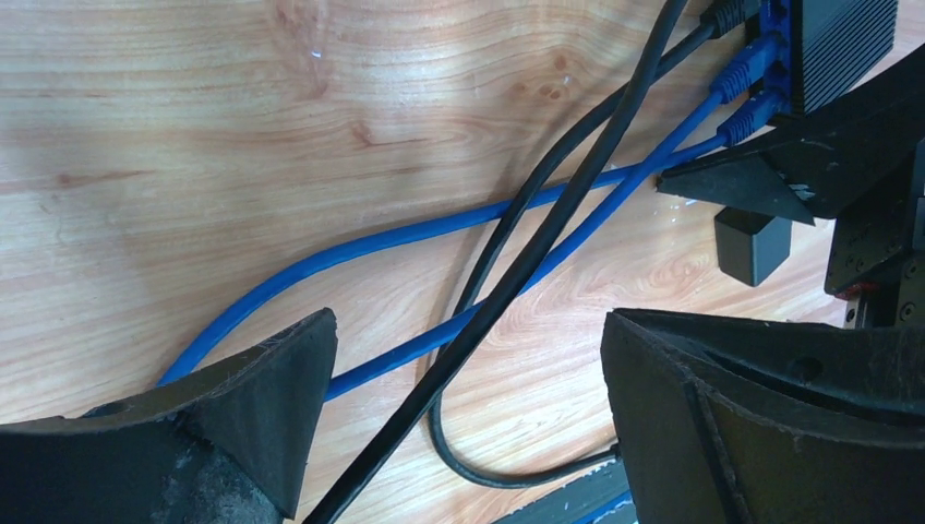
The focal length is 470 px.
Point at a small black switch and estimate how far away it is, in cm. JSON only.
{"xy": [753, 235], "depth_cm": 25.7}
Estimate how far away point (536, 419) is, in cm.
27.7
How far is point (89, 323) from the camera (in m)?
0.133
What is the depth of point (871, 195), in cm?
18.5
